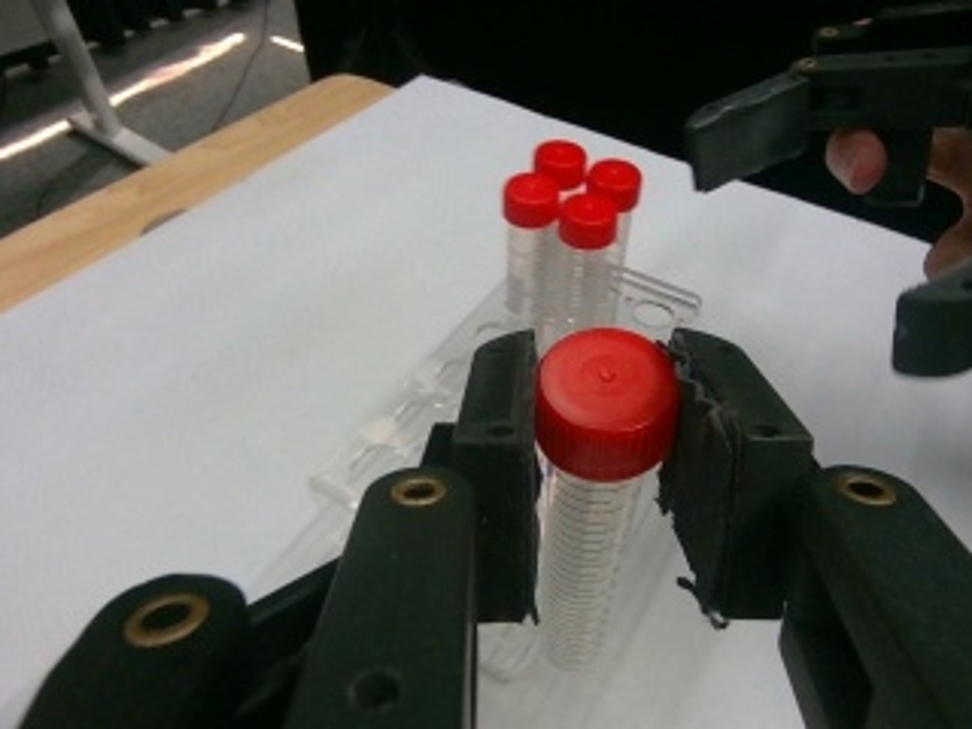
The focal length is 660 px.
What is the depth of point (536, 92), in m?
1.246
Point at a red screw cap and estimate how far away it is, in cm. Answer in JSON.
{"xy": [530, 205], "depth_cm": 23.1}
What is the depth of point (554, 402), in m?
0.082
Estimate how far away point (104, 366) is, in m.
0.333
